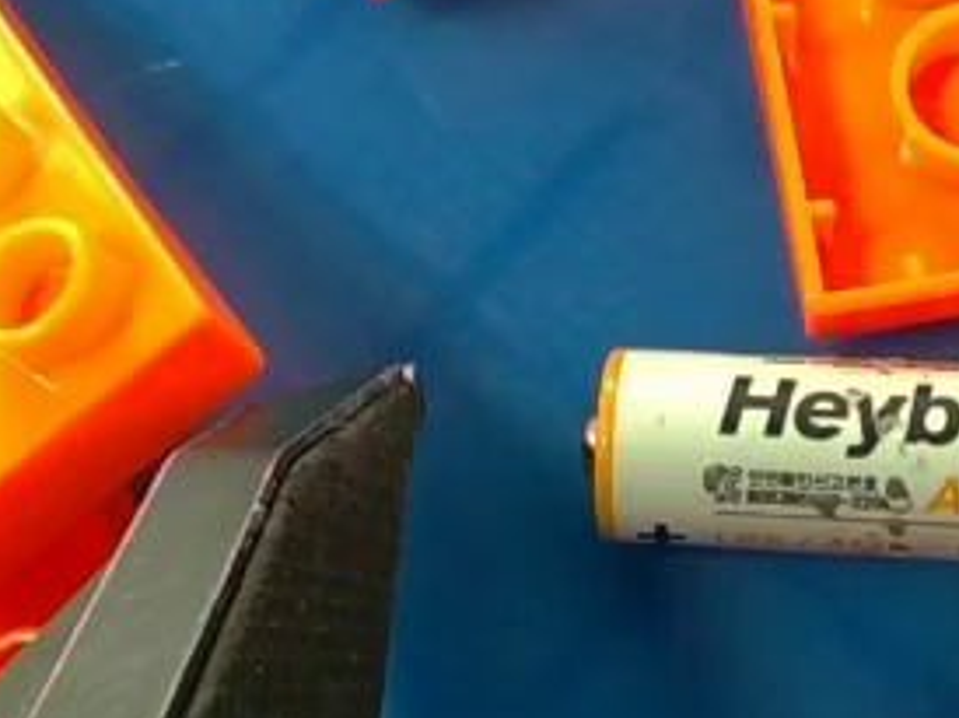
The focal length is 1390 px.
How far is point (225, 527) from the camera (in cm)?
7.0
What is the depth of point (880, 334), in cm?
10.7
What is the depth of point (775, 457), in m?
0.10
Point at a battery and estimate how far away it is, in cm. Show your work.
Pixel: (719, 450)
Edges: (946, 559), (954, 370)
Size in pixels = sqrt((954 - 946)^2 + (559 - 370)^2) = 189 px
Physical size: about 1.3 cm
Distance from the camera = focal length * physical size / size in pixels = 1390 * 1.3 / 189 = 9.6 cm
